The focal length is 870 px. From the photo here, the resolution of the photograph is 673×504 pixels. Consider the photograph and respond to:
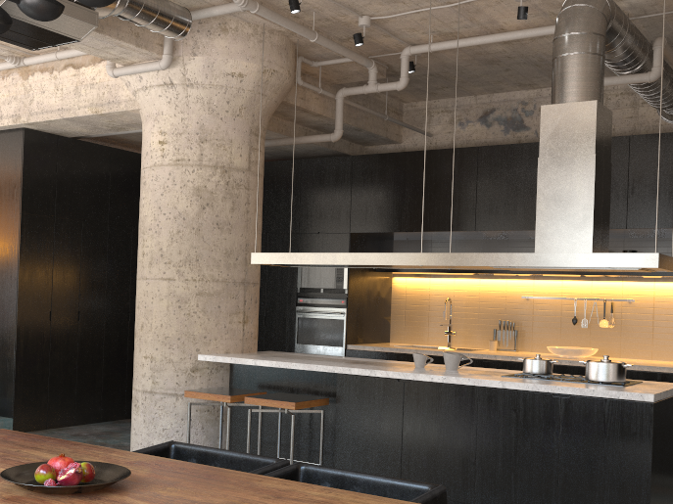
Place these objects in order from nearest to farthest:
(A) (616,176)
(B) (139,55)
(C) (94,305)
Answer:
(B) (139,55), (A) (616,176), (C) (94,305)

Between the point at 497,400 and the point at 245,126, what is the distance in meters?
3.23

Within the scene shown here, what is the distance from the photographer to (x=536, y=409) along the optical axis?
5478 millimetres

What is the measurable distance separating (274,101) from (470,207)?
7.81ft

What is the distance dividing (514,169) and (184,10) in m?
3.74

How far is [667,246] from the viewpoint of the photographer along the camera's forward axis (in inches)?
345

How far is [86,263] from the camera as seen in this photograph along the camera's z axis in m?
9.16

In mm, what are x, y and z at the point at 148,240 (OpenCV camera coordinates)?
(-1590, -99, 7293)

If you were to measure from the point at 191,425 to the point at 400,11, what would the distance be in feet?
12.4

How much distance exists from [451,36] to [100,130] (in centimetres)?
349

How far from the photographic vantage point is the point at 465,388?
5.73m

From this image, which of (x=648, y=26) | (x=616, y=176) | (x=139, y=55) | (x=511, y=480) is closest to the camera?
(x=511, y=480)

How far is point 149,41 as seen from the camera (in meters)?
6.81

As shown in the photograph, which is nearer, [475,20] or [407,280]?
[475,20]

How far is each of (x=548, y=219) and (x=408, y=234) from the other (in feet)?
12.0

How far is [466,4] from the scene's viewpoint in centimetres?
698

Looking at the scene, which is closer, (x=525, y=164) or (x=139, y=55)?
(x=139, y=55)

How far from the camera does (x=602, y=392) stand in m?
5.27

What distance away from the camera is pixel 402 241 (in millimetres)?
10306

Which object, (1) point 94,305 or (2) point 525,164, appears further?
(1) point 94,305

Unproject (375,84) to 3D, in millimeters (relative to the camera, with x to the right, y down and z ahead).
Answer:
(353, -1522, 8021)

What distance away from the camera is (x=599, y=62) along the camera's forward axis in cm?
586

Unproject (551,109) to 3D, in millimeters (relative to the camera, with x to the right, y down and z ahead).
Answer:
(1418, -944, 5875)
